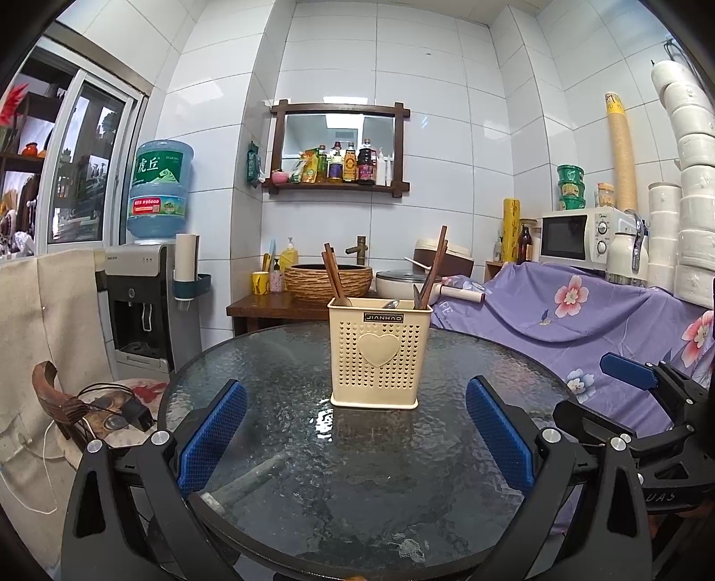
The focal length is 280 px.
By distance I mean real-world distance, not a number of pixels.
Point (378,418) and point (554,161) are 151 cm apart.
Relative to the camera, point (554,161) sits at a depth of 103 cm.
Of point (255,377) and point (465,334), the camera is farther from point (465,334).
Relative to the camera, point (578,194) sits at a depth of 88 cm.
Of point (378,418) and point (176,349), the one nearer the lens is point (378,418).
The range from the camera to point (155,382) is 56 cm.
